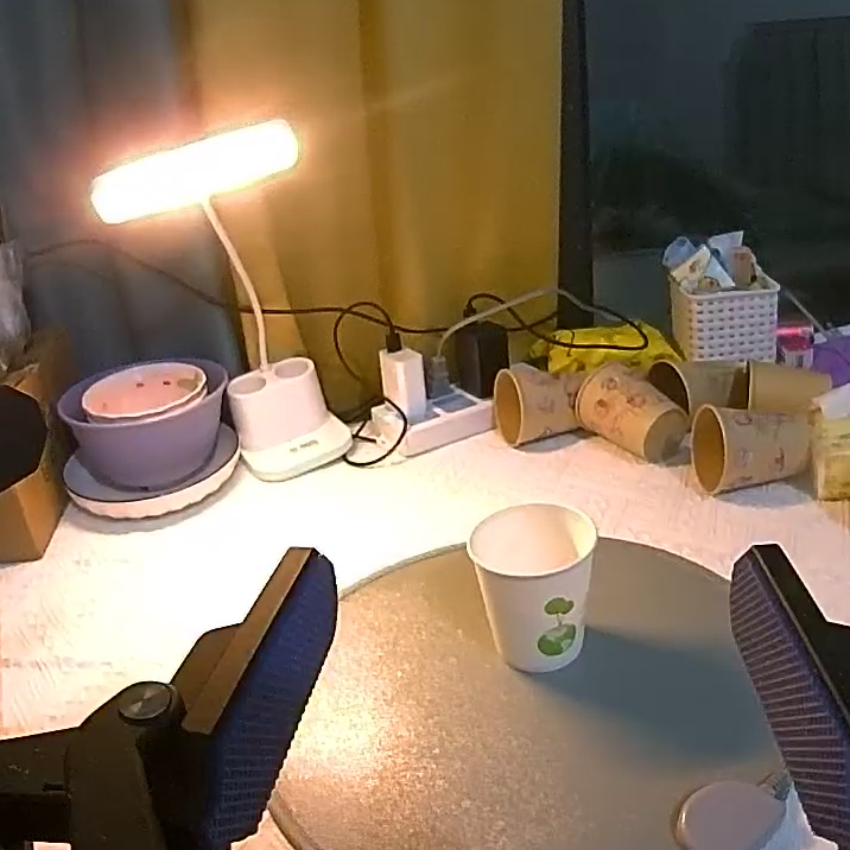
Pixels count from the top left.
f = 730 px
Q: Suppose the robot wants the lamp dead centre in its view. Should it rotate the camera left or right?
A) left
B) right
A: A
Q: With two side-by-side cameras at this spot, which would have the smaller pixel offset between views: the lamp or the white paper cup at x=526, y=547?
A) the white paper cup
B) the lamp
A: B
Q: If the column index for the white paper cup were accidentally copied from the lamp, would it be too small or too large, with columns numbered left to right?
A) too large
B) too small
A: B
